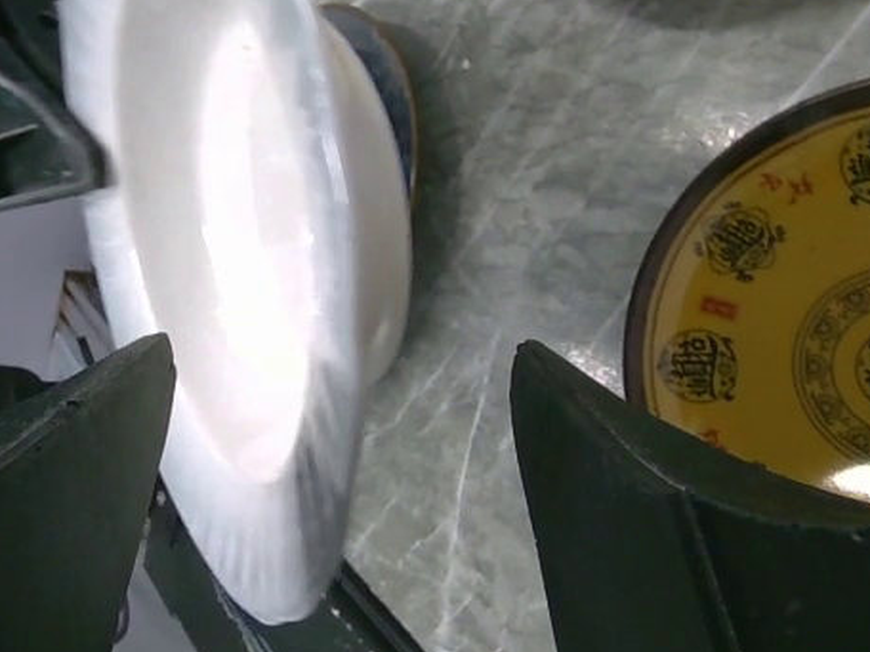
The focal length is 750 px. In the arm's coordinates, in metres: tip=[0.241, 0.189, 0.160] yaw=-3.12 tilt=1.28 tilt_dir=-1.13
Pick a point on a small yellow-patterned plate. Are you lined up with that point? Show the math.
Small yellow-patterned plate: at (792, 332)
Spot straight below the gripper: (713, 373)
Error right in the image ≈ 0.023 m
Error up in the image ≈ 0.012 m
Image right, in the arm's axes = (cos(yaw), sin(yaw)) = (cos(-3.12), sin(-3.12)) = (-1.000, -0.022)
Image up, in the arm's axes = (-sin(yaw), cos(yaw)) = (0.022, -1.000)
Move = error right × image right + error up × image up = 0.023 × (-1.000, -0.022) + 0.012 × (0.022, -1.000) = (-0.023, -0.013) m
New position = tip + move = (0.241, 0.189) + (-0.023, -0.013) = (0.218, 0.176) m
Length of the move = √((-0.023)² + (-0.013)²) = 0.026 m
Lined up (within 0.02 m)? 0.026 ≥ 0.02, so no
